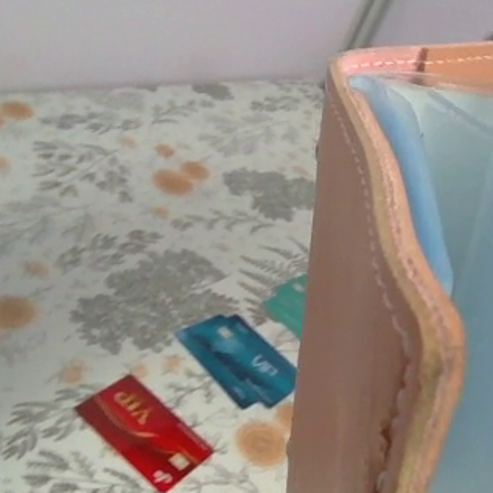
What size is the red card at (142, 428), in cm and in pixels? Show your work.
True span ≈ 8.3 cm
Edge pixels: (102, 390), (188, 472)
Span in the image = √((188 - 102)² + (472 - 390)²) = 119 px
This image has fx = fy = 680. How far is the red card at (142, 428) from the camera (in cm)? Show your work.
Distance = focal length · true span / span in the image = 680 · 8.3 / 119 = 47.4 cm
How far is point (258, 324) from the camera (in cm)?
58.1
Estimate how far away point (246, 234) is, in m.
0.662
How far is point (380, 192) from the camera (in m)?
0.076
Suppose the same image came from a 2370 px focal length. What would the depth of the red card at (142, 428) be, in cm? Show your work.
Distance = focal length · true span / span in the image = 2370 · 8.3 / 119 = 165.3 cm
